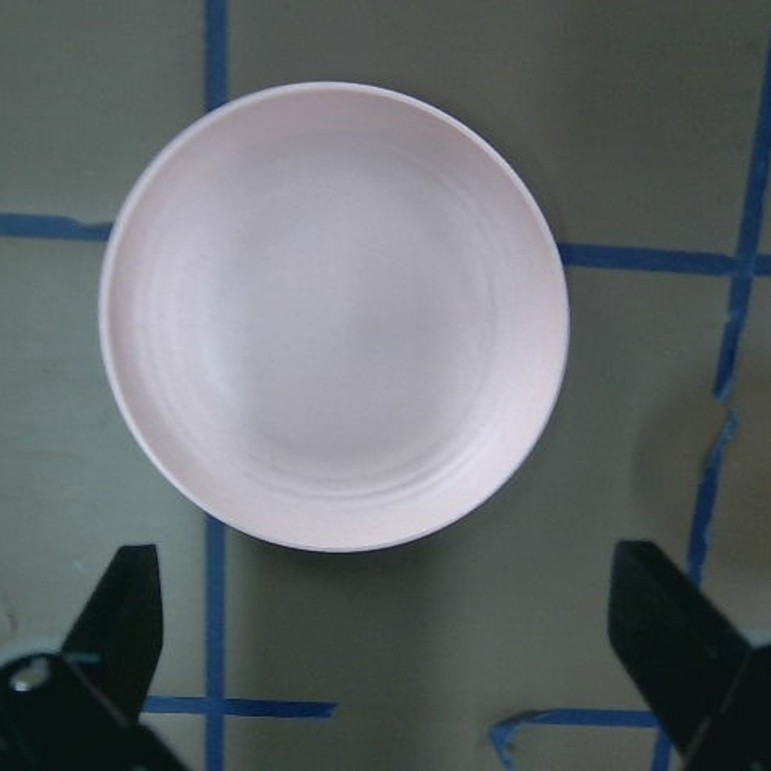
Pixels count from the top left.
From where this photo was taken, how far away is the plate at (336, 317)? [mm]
338 mm
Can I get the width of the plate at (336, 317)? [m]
0.197 m
